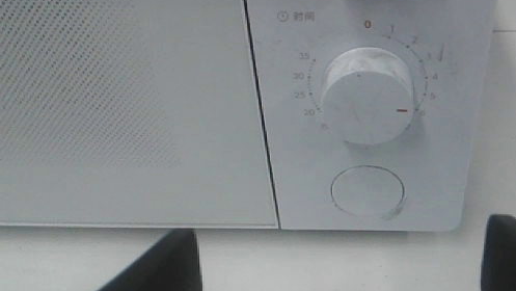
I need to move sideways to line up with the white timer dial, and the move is 1.4 cm right.
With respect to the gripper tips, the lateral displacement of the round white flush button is 1.9 cm right.
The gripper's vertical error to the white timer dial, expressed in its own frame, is 1.1 cm up.
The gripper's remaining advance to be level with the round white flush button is 12.1 cm.
